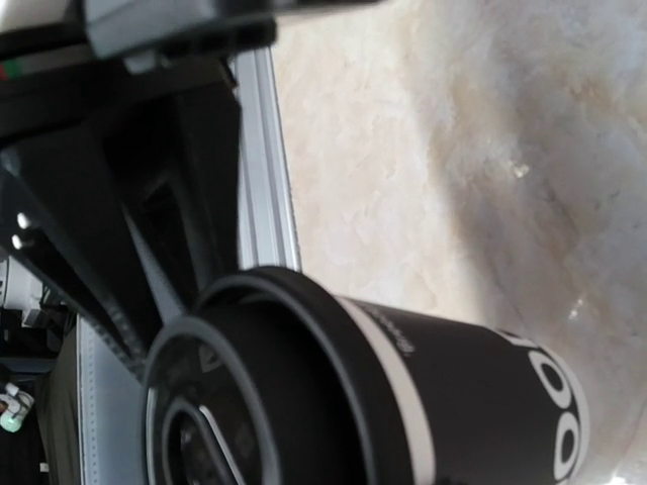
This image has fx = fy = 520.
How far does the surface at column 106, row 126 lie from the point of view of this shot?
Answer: The surface at column 106, row 126 sits about 12.7cm away.
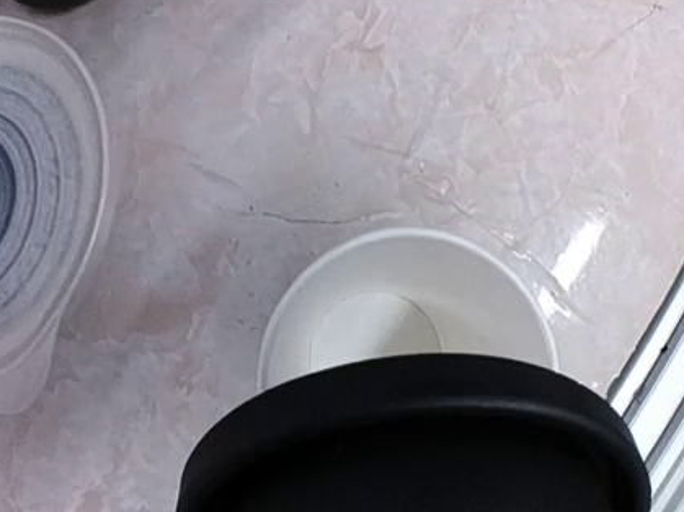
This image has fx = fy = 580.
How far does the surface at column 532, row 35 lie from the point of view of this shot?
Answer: The surface at column 532, row 35 sits about 28.8cm away.
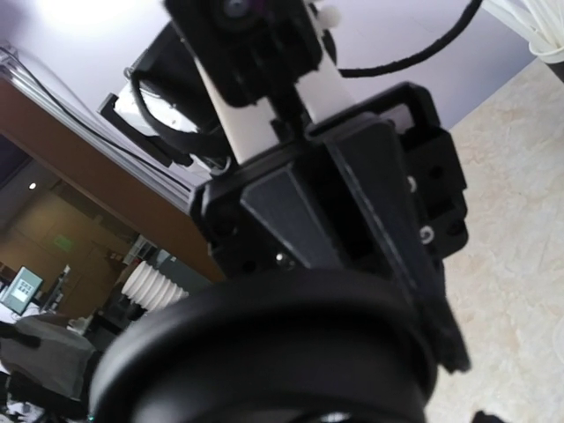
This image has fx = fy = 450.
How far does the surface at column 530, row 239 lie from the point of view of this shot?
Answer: The surface at column 530, row 239 sits about 45.7cm away.
